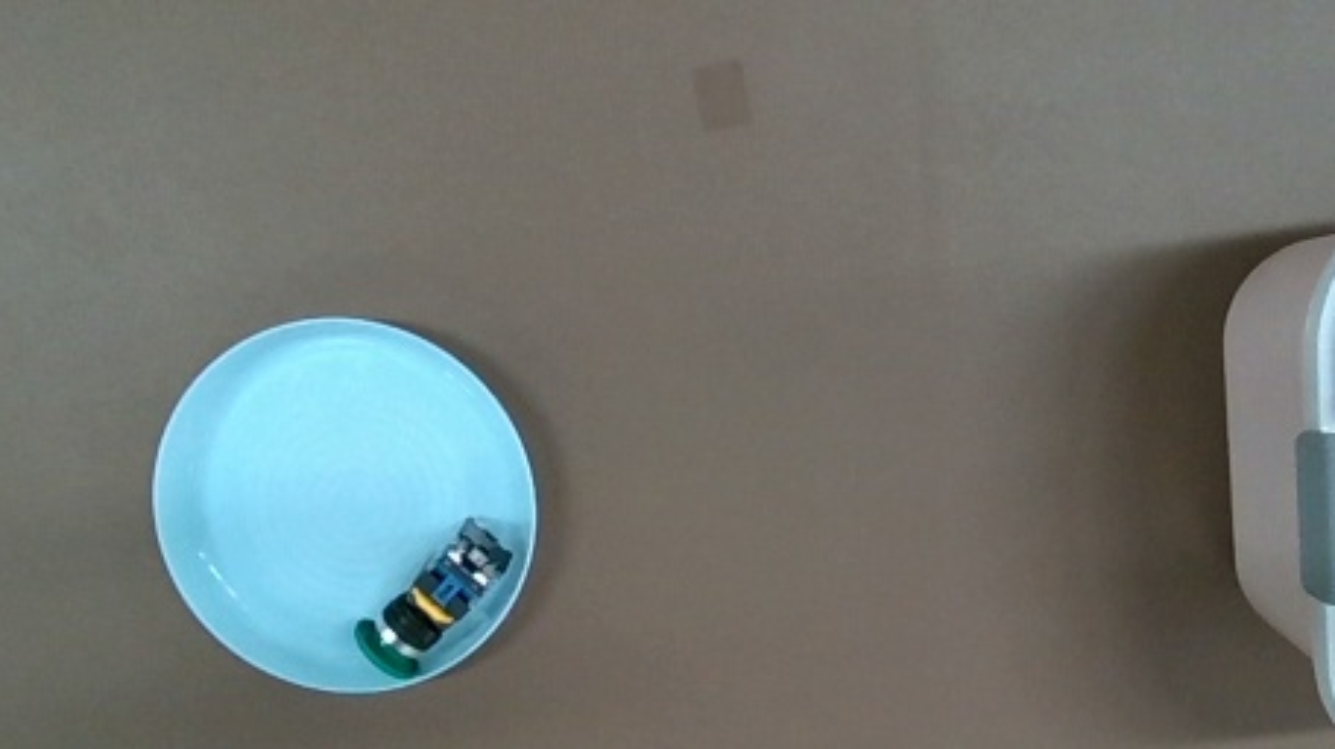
Input: Looking at the picture, what's the actual width of the plate near [329, 454]?
Output: 7.3in
Input: Give me the range from the camera to the plate near [329, 454].
Output: 22.0in
